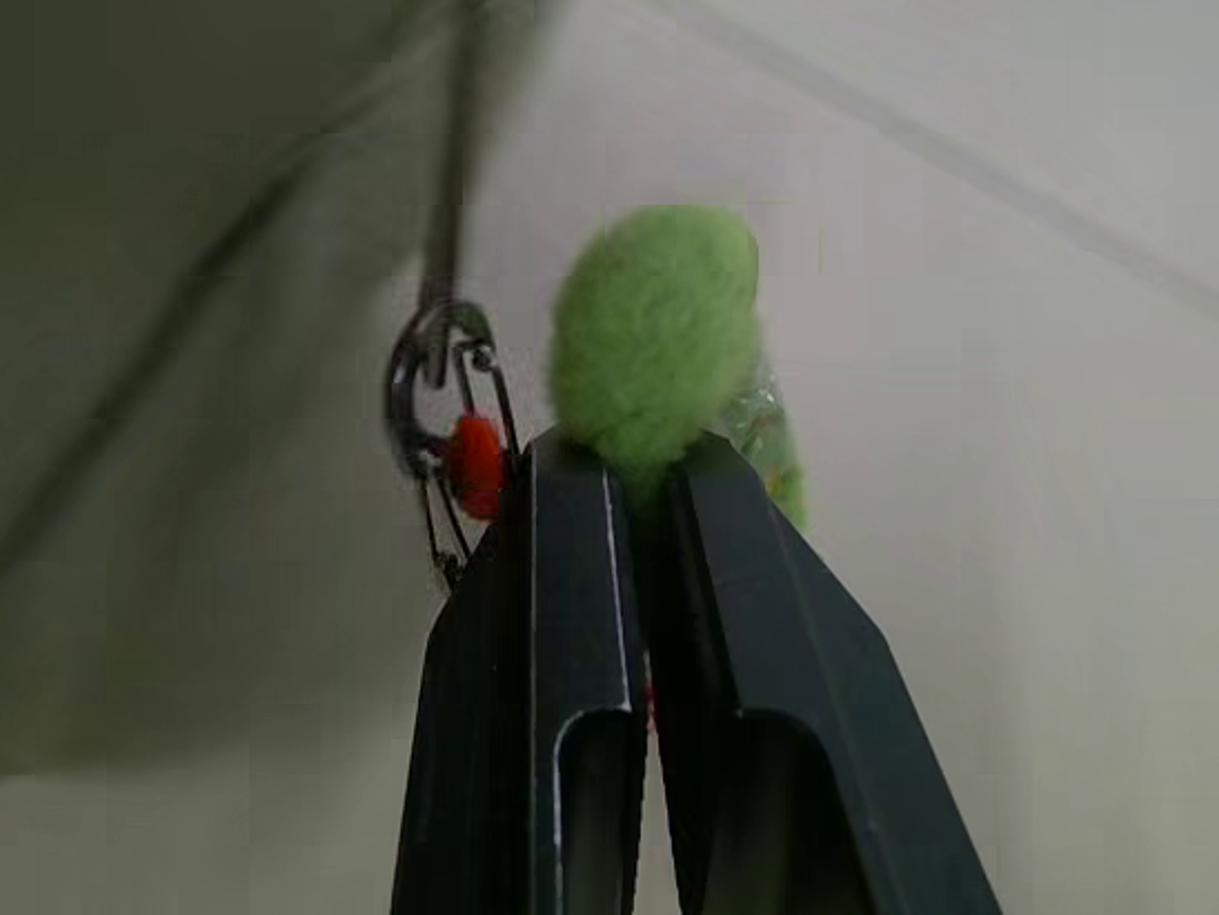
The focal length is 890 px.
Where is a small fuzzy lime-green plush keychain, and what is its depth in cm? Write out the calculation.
Location: (648, 339)
Edge pixels: (574, 265), (737, 392)
Span in the image = sqrt((737 - 574)^2 + (392 - 265)^2) = 207 px
Real span ≈ 2.1 cm
Distance = focal length * real span / span in the image = 890 * 2.1 / 207 = 9.0 cm
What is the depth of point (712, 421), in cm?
8.6
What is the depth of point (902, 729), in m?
0.060
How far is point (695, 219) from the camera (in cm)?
9.0
